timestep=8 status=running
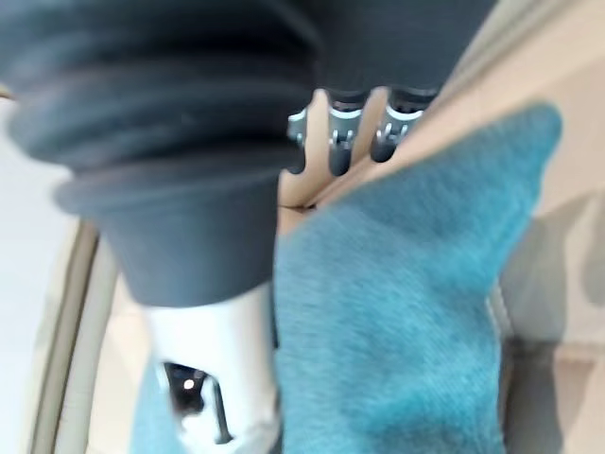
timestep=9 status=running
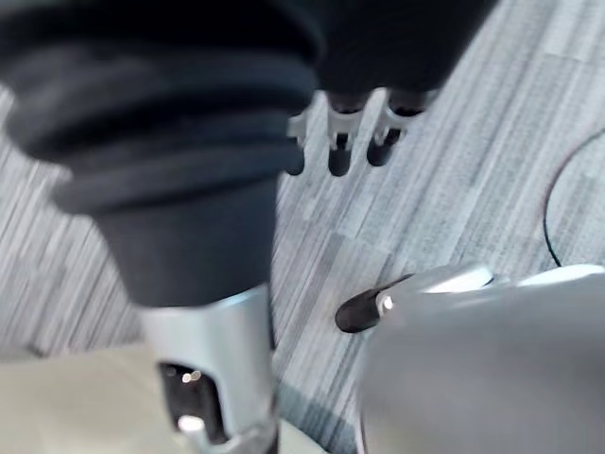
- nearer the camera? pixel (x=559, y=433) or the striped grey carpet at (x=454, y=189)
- Pixel (x=559, y=433)
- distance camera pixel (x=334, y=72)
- 6.3 cm
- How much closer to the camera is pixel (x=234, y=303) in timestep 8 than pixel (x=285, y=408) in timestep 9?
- 48.6 cm
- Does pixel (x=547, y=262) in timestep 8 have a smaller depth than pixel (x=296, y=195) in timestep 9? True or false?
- True
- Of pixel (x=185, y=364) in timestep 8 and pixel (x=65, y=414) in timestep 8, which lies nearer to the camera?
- Pixel (x=185, y=364) in timestep 8
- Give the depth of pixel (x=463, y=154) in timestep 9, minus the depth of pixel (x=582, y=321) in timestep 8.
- 38.2 cm
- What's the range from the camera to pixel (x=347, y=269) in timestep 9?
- 55.4 cm
